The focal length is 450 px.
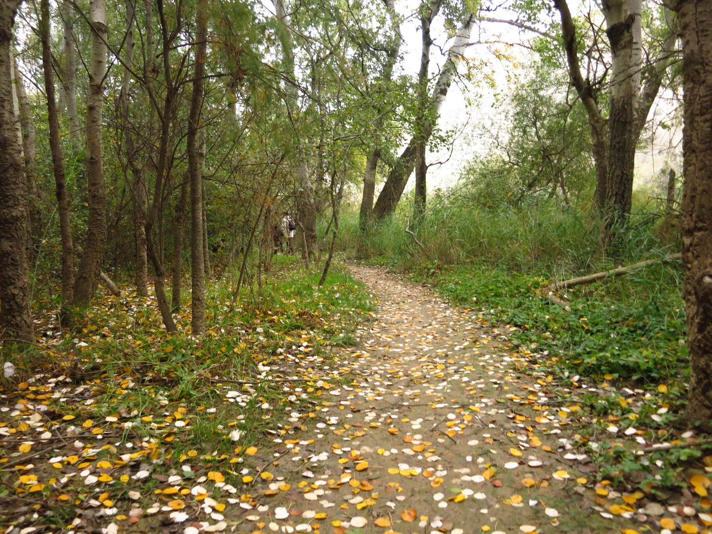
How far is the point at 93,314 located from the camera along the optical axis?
16.3ft

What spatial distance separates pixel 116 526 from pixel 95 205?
391 cm

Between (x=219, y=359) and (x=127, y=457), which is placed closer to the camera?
(x=127, y=457)

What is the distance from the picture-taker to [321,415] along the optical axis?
3.54 meters

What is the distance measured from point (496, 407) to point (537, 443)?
61 cm

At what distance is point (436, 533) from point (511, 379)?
2.09 m

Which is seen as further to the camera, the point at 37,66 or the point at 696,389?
the point at 37,66

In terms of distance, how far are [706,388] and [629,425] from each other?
1.69ft

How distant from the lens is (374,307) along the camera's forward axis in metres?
7.14

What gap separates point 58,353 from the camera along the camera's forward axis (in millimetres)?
3689

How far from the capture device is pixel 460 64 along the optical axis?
43.1ft

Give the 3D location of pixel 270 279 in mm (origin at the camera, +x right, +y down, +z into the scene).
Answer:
(-1537, 218, 8023)

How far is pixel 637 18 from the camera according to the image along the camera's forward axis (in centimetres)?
657

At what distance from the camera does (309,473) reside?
2.74 meters

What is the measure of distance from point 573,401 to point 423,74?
11086 millimetres

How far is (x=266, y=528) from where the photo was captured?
2.26 metres

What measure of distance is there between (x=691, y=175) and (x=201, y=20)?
11.6 ft

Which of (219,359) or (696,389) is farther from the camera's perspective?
(219,359)

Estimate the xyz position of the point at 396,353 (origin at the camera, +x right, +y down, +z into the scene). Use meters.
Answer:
(0.47, 0.99, 5.08)

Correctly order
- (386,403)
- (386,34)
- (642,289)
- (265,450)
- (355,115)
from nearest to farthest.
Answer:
(265,450)
(386,403)
(642,289)
(355,115)
(386,34)

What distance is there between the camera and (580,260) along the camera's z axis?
664 centimetres

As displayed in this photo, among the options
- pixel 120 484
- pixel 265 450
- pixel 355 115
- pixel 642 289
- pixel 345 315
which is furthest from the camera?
pixel 355 115

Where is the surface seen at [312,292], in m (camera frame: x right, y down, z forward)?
(-0.68, 0.40, 6.91)
